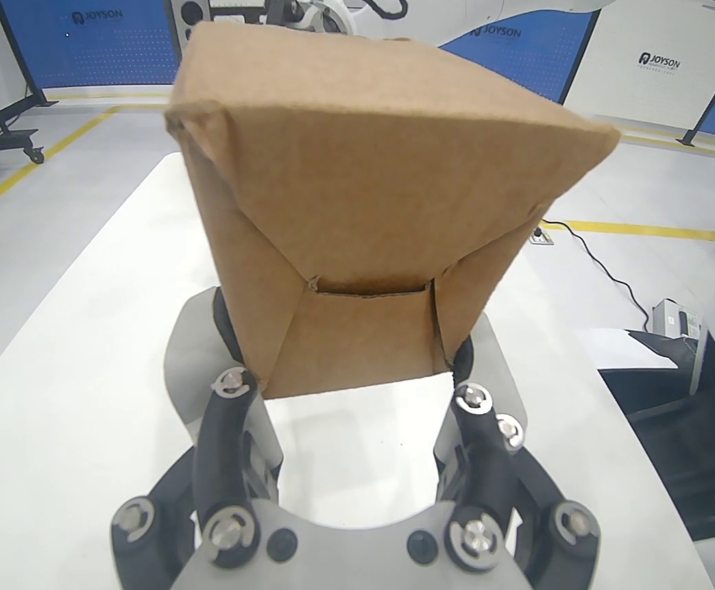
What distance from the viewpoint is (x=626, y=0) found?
234.5 centimetres

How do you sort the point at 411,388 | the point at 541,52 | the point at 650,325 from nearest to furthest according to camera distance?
1. the point at 411,388
2. the point at 650,325
3. the point at 541,52

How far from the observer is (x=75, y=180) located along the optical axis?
175.6 cm

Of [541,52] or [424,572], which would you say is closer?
[424,572]

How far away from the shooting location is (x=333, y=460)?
0.253 metres

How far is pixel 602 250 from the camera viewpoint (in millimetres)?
1651

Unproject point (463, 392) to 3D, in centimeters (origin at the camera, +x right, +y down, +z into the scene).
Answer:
(3.0, 2.7, 9.1)

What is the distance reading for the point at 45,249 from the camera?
134.6cm

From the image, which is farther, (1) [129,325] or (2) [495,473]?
(1) [129,325]

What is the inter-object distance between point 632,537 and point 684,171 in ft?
11.441

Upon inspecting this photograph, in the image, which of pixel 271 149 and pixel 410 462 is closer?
pixel 271 149

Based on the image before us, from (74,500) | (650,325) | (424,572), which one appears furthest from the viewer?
(650,325)

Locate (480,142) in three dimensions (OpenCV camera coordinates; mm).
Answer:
(23, -28, 62)

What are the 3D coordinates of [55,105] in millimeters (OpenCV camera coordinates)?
(-2550, -1614, 2630)

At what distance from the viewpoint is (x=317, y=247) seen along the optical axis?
0.073m

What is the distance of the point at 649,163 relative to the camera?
8.294 ft

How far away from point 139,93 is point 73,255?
83.22 inches

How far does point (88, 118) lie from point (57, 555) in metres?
3.285

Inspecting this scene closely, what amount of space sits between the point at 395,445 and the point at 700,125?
181.59 inches

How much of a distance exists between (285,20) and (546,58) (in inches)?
131.45

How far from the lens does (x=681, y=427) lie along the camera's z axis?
564 millimetres

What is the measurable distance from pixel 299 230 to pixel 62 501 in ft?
0.951

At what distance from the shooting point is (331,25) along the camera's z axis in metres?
0.320
